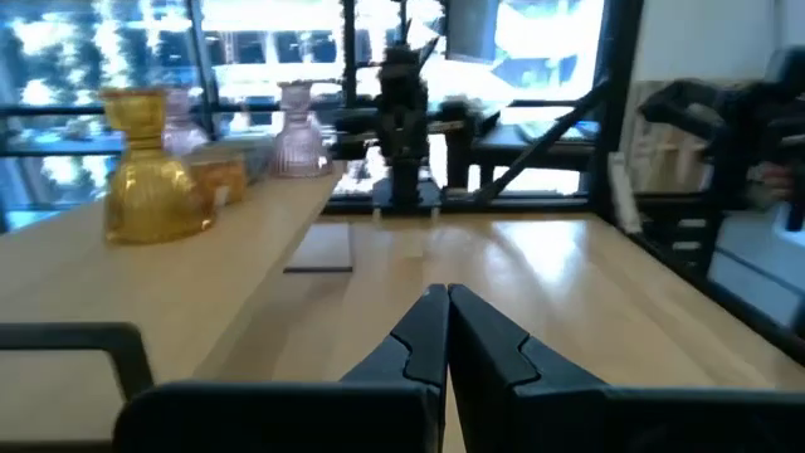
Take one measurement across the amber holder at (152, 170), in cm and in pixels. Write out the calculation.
True span: about 9.5 cm
Edges: (156, 88), (160, 242)
Span in the image = sqrt((160 - 156)^2 + (242 - 88)^2) = 154 px
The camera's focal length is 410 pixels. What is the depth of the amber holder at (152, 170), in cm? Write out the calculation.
Depth = focal length * true span / span in the image = 410 * 9.5 / 154 = 25.3 cm
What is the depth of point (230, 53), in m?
3.099
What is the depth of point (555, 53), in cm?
276.2
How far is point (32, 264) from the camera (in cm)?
22.5
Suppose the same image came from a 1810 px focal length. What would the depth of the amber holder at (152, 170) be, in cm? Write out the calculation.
Depth = focal length * true span / span in the image = 1810 * 9.5 / 154 = 111.7 cm
